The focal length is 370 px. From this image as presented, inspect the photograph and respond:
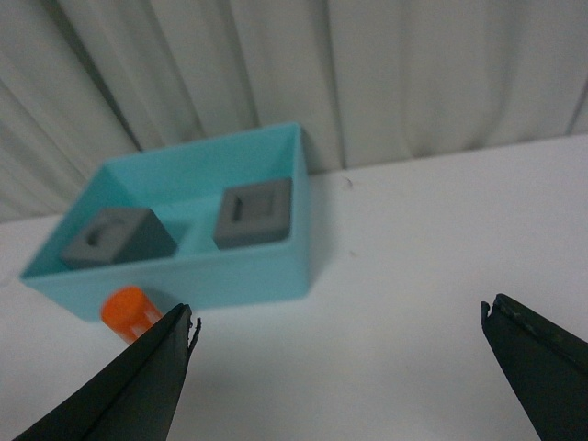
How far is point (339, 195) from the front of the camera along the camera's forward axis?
0.536 metres

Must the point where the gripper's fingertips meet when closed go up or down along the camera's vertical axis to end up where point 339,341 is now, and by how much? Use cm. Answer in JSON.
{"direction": "down", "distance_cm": 9.7}

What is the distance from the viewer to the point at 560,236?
0.407m

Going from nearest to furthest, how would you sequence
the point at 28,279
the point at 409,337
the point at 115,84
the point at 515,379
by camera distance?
the point at 515,379 → the point at 409,337 → the point at 28,279 → the point at 115,84

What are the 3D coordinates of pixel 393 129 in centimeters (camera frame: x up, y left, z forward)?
(13.6, -14.0, 51.7)

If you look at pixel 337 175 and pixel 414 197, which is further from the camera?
pixel 337 175

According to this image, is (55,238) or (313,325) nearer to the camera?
(313,325)

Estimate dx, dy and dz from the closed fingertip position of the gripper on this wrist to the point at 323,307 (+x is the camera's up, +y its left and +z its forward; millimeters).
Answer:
(-70, -24, 308)

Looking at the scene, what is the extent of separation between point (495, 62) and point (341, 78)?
189 mm

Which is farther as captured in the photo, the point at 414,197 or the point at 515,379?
the point at 414,197

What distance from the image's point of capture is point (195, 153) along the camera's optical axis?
545mm

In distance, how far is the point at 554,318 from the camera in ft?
1.129

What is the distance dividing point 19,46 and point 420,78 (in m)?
0.500

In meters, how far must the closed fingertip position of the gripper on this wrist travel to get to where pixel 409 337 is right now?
0.296

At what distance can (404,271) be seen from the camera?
41.9cm

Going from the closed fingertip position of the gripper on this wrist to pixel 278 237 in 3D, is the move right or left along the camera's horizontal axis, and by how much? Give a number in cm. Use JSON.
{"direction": "left", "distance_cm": 2.5}

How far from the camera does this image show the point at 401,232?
1.512ft

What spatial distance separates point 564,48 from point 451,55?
12.6 centimetres

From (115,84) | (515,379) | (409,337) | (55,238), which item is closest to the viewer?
(515,379)

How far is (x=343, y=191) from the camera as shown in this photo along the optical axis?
1.775 feet

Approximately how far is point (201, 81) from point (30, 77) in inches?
8.82

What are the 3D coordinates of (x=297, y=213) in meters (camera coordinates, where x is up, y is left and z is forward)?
(0.012, -0.002, 0.387)

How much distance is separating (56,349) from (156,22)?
41.8 cm

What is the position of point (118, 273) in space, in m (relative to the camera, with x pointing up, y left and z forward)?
(-0.051, 0.184, 0.381)

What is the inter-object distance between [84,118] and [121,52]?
0.445 feet

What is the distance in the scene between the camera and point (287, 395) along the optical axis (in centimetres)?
34.7

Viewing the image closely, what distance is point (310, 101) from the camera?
0.493 m
